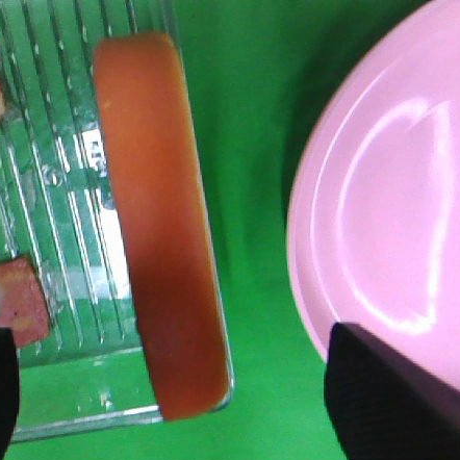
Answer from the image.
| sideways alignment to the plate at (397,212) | 10.6 centimeters to the right. |
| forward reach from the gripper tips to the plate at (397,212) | 12.2 centimeters. |
